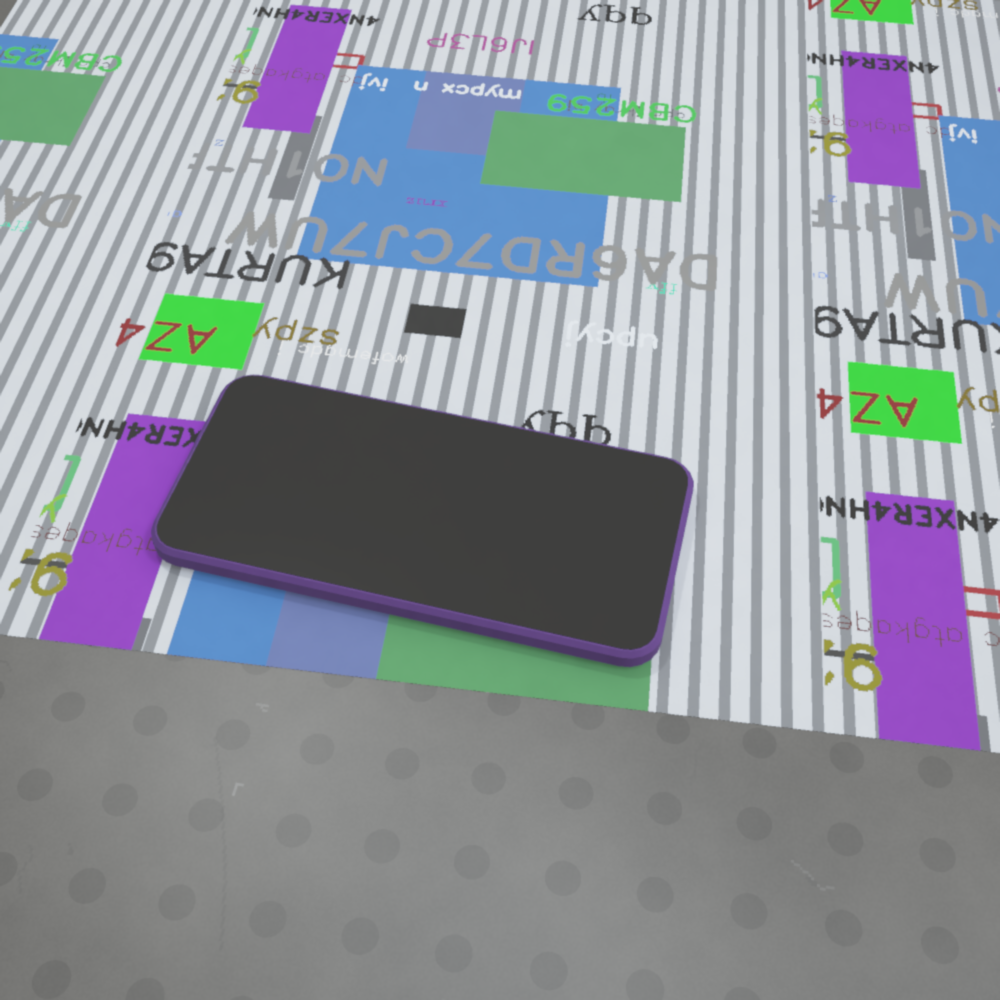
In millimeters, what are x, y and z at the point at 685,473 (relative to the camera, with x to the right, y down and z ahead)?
(59, -8, 413)

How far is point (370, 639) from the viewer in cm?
38.4

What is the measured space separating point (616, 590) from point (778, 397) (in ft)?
0.343

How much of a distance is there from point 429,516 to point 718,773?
4.58 inches

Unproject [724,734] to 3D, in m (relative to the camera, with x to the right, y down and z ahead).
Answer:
(0.064, 0.066, 0.367)

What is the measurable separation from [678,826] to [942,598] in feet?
0.373

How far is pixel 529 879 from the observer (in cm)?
34.1

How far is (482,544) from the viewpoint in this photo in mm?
396

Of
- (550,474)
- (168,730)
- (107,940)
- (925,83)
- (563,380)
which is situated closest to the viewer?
(107,940)

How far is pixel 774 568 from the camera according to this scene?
40.1 cm

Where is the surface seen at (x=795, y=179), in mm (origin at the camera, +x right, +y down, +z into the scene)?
(117, -127, 514)

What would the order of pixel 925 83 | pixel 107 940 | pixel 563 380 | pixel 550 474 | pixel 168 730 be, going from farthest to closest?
pixel 925 83 > pixel 563 380 > pixel 550 474 > pixel 168 730 > pixel 107 940

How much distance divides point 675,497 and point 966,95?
0.263 m

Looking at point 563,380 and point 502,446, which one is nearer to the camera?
point 502,446

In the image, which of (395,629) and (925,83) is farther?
(925,83)

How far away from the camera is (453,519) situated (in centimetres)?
40.1

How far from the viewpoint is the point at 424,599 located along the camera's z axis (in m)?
0.383

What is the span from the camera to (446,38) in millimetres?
569

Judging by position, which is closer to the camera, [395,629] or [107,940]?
[107,940]

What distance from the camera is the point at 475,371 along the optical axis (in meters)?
0.450

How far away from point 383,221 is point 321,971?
0.926ft

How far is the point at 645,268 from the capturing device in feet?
1.582

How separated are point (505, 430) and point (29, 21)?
32.0cm
